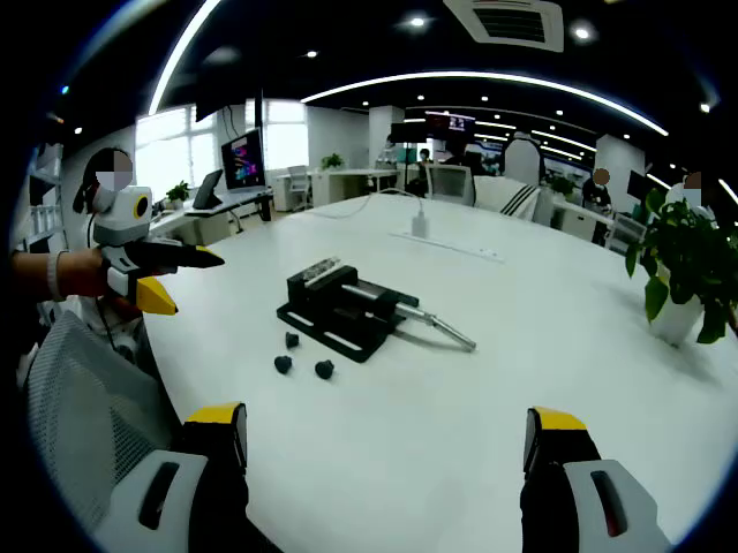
Q1. Tell me the distance from the viewpoint to the spot at pixel (193,214). I need it in m.
A1. 0.68m

Q2. Could you check which is nearer to the camera, the spot at pixel (179,211) or the spot at pixel (514,301)?
A2. the spot at pixel (514,301)

Q3. Is the spot at pixel (285,180) out past 1.6m from the camera?
A3. yes

Q4. Which is nearer to the camera, would you say: the spot at pixel (449,403) or the spot at pixel (333,129)?
A4. the spot at pixel (449,403)

Q5. Distance from the spot at pixel (179,211) to the spot at pixel (285,180) in m?
A5. 2.39m

